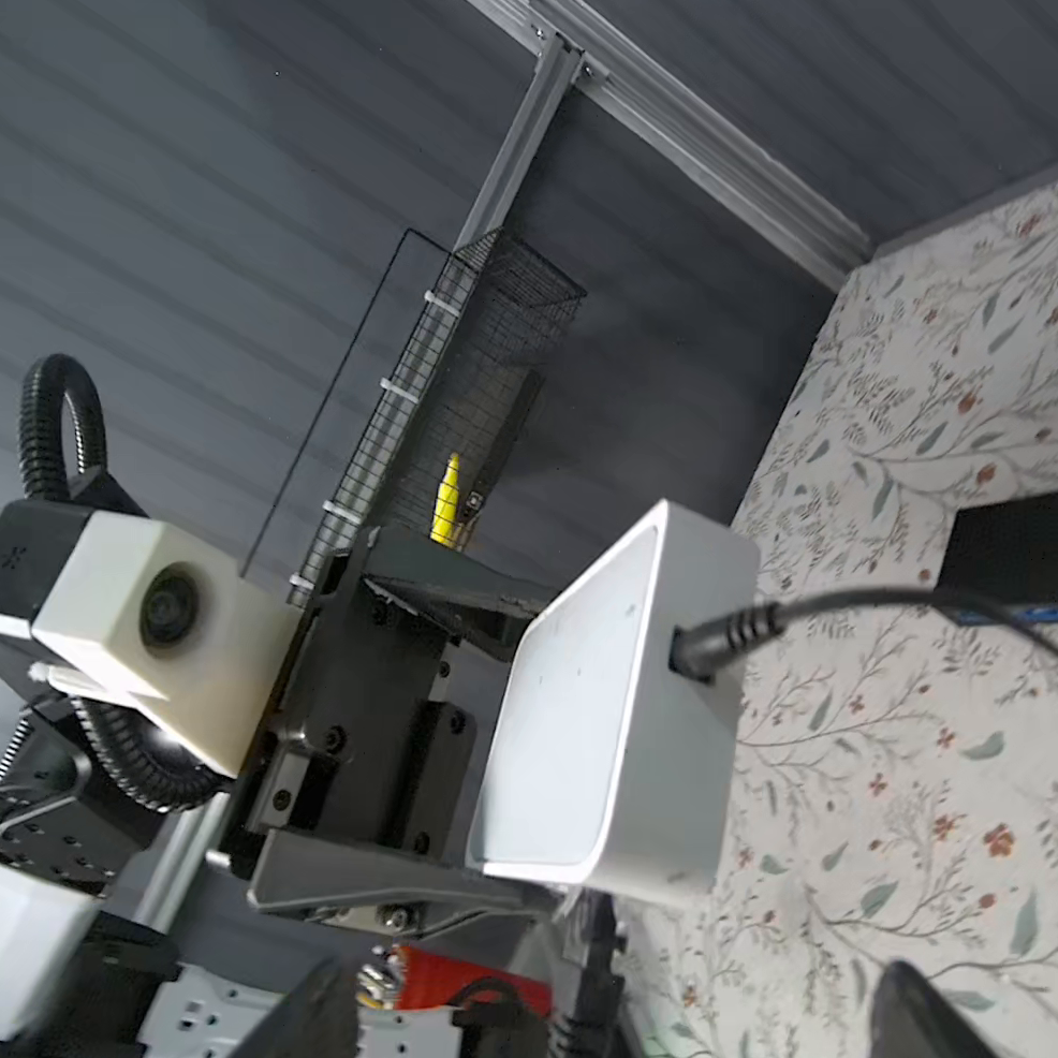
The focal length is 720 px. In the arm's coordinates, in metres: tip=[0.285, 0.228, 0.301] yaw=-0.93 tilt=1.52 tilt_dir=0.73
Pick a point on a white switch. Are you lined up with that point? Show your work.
White switch: pixel (612, 718)
Going straight down, the gripper lands: right of the picture
Gap right in the picture ~ 0.003 m
Gap up in the picture ~ 0.046 m
Picture right, in the arm's axes = (cos(yaw), sin(yaw)) = (cos(-0.93), sin(-0.93)) = (0.598, -0.802)
Picture up, in the arm's axes = (-sin(yaw), cos(yaw)) = (0.802, 0.598)
Move = gap right * picture right + gap up * picture up = 0.003 * (0.598, -0.802) + 0.046 * (0.802, 0.598) = (0.039, 0.025) m
New position = tip + move = (0.285, 0.228) + (0.039, 0.025) = (0.324, 0.253) m
Distance to move = sqrt(0.039**2 + 0.025**2) = 0.046 m
Lined up (within 0.02 m)? 0.046 >= 0.02, so no
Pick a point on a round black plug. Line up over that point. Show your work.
Round black plug: pixel (718, 640)
Going straight down, the gripper lands: right of the picture
Gap right in the picture ~ 0.026 m (as if seen from straight overhead; perspective puts the point's pixel left of the landing spot)
Gap up in the picture ~ 0.049 m
Picture right, in the arm's axes = (cos(yaw), sin(yaw)) = (cos(-0.93), sin(-0.93)) = (0.598, -0.802)
Picture up, in the arm's axes = (-sin(yaw), cos(yaw)) = (0.802, 0.598)
Move = gap right * picture right + gap up * picture up = 0.026 * (0.598, -0.802) + 0.049 * (0.802, 0.598) = (0.055, 0.008) m
New position = tip + move = (0.285, 0.228) + (0.055, 0.008) = (0.340, 0.236) m
Distance to move = sqrt(0.055**2 + 0.008**2) = 0.056 m
Already lined up (within 0.02 m)? 0.056 >= 0.02, so no
